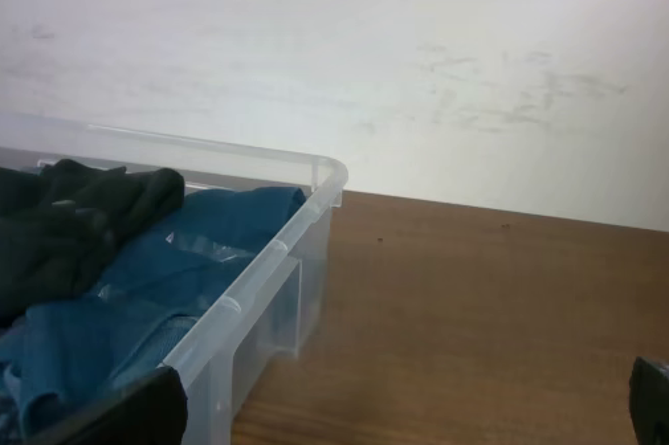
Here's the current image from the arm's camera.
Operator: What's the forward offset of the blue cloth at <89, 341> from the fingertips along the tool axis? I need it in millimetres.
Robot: approx. 92 millimetres
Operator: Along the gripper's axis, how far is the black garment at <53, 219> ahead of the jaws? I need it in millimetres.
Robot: approx. 155 millimetres
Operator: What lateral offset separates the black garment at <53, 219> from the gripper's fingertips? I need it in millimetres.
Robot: left by 196 millimetres
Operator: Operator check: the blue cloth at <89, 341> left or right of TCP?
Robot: left
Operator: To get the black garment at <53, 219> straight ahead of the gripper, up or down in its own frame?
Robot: down
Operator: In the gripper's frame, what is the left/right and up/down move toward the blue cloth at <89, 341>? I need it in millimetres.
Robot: left by 145 millimetres, down by 62 millimetres
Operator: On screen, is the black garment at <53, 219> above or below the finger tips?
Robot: above
